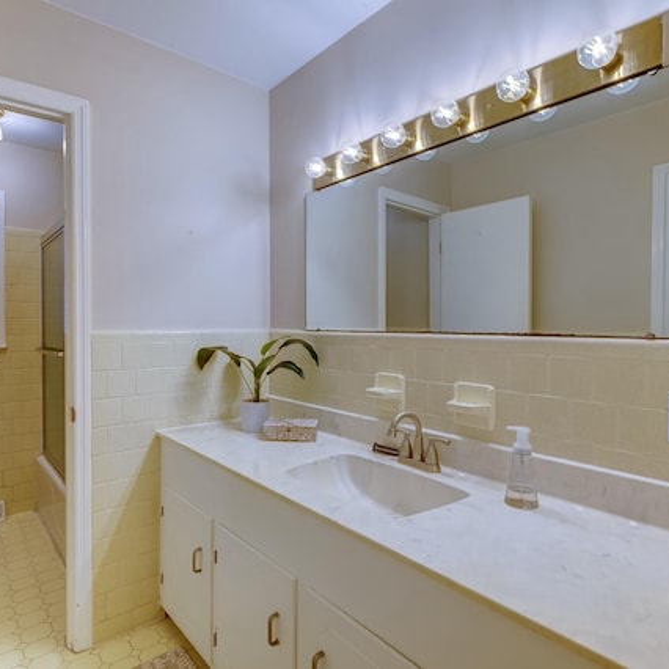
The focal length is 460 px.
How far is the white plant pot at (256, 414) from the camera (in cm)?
187.1
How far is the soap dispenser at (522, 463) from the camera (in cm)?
113.0
